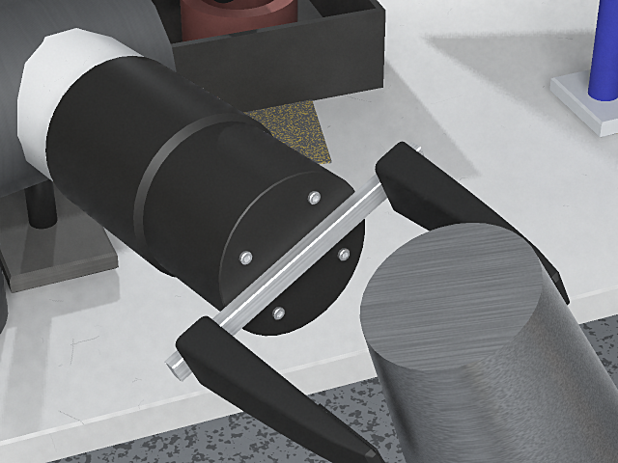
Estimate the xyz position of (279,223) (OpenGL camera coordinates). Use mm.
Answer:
(-11, 3, -539)

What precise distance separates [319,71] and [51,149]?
661 mm

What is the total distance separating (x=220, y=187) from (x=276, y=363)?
0.471m

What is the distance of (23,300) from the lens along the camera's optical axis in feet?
3.455

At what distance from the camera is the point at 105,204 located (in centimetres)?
58.7

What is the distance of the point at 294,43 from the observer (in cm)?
123.4

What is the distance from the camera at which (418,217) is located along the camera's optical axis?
54.7cm

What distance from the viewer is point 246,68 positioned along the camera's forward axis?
1.231 metres

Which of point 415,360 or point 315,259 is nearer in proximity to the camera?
point 415,360

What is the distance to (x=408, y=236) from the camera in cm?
111.4

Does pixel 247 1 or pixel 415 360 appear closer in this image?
pixel 415 360

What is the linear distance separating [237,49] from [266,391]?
75.3 centimetres

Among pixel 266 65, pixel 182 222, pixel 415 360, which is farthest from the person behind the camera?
pixel 266 65

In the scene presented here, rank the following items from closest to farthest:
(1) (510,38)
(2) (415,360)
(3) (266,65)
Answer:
(2) (415,360) < (3) (266,65) < (1) (510,38)

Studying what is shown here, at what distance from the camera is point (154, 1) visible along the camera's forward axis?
141.5cm

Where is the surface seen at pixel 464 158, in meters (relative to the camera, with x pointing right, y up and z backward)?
(0.126, 0.059, -1.200)

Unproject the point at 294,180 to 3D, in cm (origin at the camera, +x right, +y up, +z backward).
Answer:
(-0.5, 1.8, -53.5)

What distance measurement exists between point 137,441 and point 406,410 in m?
1.514

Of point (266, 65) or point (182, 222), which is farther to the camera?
point (266, 65)

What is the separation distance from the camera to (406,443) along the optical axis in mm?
463

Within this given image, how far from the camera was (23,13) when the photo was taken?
0.654 m

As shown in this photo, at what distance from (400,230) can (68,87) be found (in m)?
0.534

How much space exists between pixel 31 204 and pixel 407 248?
2.185 feet
